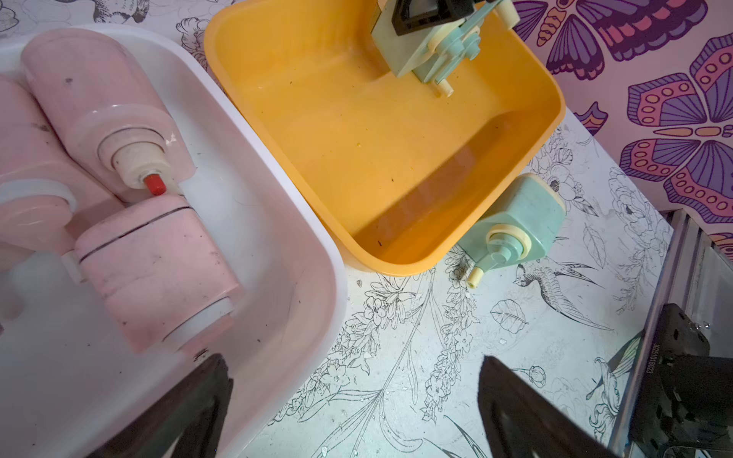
### How much deeper does the point at (414, 84) sit in the image than the point at (492, 433), in mm? Use a full sentence.
The extra depth of the point at (414, 84) over the point at (492, 433) is 244 millimetres.

### For the log: distance between the point at (228, 112) and the point at (414, 84), in mm? Use a full sentence.
Between the point at (228, 112) and the point at (414, 84), the distance is 248 millimetres.

### Okay, the point at (632, 23) versus the point at (228, 112): which one's closer to the camera? Use a full sentence.
From the camera's viewpoint, the closer of the point at (632, 23) and the point at (228, 112) is the point at (228, 112).

### Could you estimate how far the point at (388, 435) is from the camera, in mm? Use a full sentence.
The camera is separated from the point at (388, 435) by 207 millimetres.

### does the camera sit more than 50 millimetres from the point at (540, 413)
Return a boolean.
True

### Depth estimate for the point at (290, 23), please. Report lengths in mm. Use a full sentence.
The camera sees the point at (290, 23) at a depth of 235 millimetres.

### Calculate the distance from the point at (492, 433) to the point at (290, 23). Report lengths in mm. Use a full sentence.
Measured in 3D, the distance from the point at (492, 433) to the point at (290, 23) is 301 millimetres.

